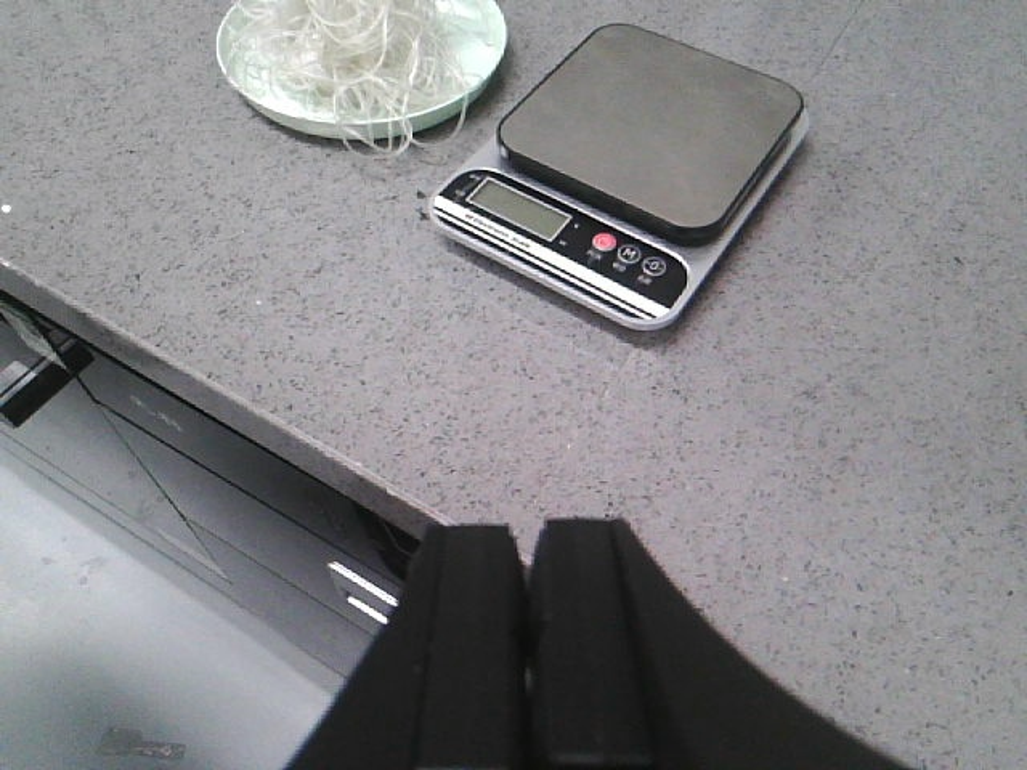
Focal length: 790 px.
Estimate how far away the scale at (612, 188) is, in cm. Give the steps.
Real span: about 14.1 cm
Edges: (528, 96), (731, 239)
Apparent span = sqrt((731 - 528)^2 + (239 - 96)^2) = 248 px
Distance from the camera = focal length * real span / apparent span = 790 * 14.1 / 248 = 44.9 cm
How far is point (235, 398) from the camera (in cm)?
37.5
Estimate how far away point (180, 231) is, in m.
0.434
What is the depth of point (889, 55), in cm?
54.6
